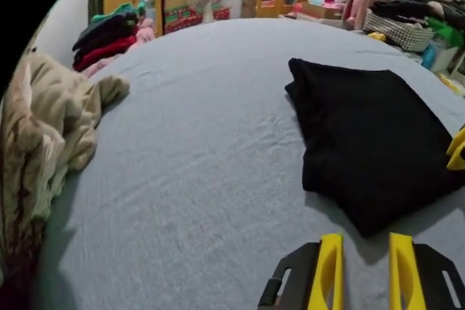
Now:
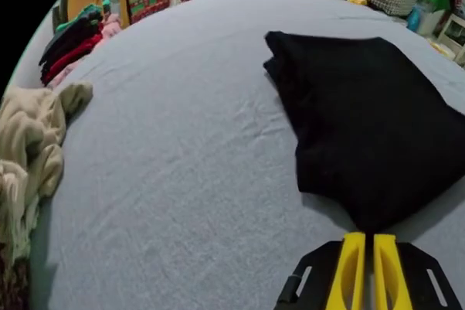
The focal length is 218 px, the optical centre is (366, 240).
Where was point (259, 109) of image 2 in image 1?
[279, 124]
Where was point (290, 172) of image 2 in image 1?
[298, 175]
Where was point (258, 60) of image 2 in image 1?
[281, 83]
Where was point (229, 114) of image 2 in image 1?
[251, 126]
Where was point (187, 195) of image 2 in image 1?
[208, 185]
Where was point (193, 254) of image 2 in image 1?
[206, 232]
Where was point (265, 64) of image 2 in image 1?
[286, 87]
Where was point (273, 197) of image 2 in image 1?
[281, 194]
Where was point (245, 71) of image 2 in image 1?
[269, 91]
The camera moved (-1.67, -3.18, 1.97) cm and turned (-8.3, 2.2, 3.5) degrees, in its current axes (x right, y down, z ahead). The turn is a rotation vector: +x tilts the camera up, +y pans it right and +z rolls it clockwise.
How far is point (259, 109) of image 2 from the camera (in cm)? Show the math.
In image 1: (279, 124)
Lens distortion: too large to triangulate
Depth by eye ≈ 19.5 cm
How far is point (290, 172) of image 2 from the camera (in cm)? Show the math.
In image 1: (298, 175)
Lens distortion: too large to triangulate
Depth by eye ≈ 18.1 cm
